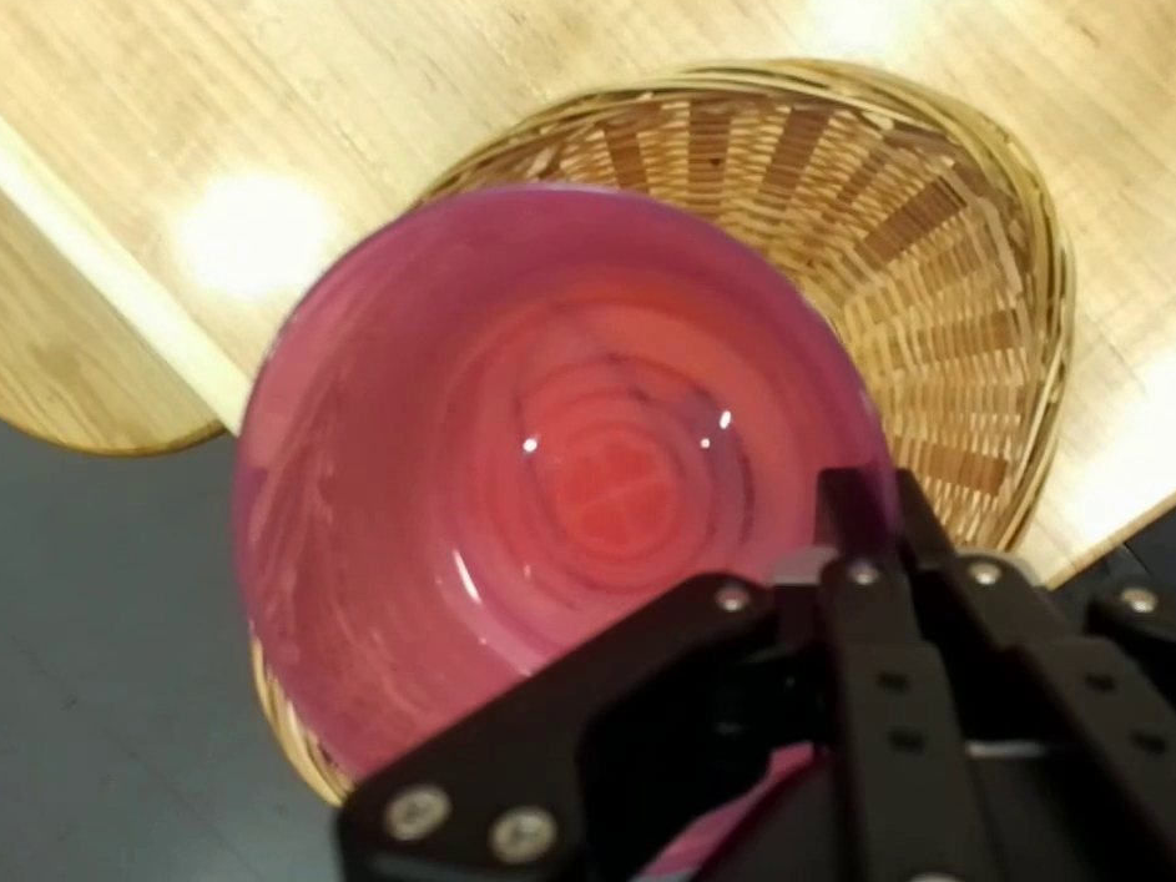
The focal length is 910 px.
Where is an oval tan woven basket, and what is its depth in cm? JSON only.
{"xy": [836, 162], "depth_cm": 21.8}
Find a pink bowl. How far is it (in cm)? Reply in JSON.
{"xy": [559, 406], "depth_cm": 19.0}
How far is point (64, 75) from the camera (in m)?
0.288
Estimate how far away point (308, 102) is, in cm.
27.9
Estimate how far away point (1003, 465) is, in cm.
21.6
